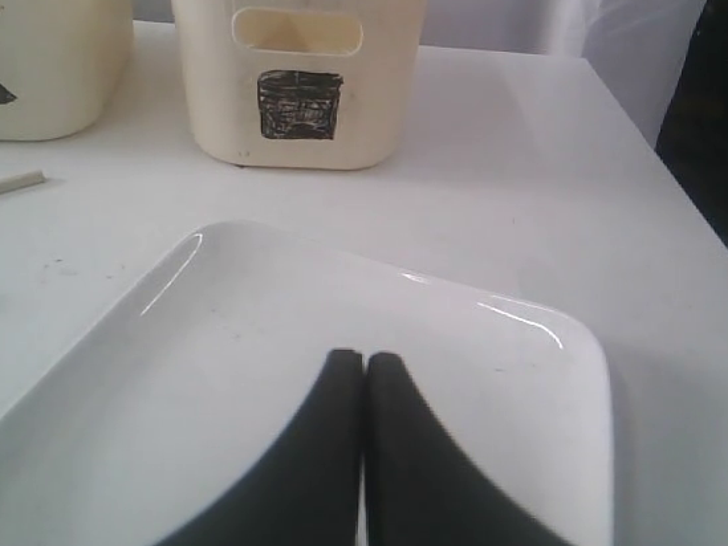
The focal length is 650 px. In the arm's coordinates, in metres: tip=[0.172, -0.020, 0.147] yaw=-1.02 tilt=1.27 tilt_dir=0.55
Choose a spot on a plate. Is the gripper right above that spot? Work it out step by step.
Plate: at (275, 382)
Spot straight below the gripper: below the picture
Error right in the picture ≈ -0.037 m
Error up in the picture ≈ 0.132 m
Picture right, in the arm's axes = (cos(yaw), sin(yaw)) = (cos(-1.02), sin(-1.02)) = (0.523, -0.852)
Picture up, in the arm's axes = (-sin(yaw), cos(yaw)) = (0.852, 0.523)
Move = error right · picture right + error up · picture up = -0.037 · (0.523, -0.852) + 0.132 · (0.852, 0.523) = (0.093, 0.101) m
New position = tip + move = (0.172, -0.020) + (0.093, 0.101) = (0.265, 0.081) m
Distance to move = √(0.093² + 0.101²) = 0.137 m
Lined up (within 0.02 m)? 0.137 ≥ 0.02, so no
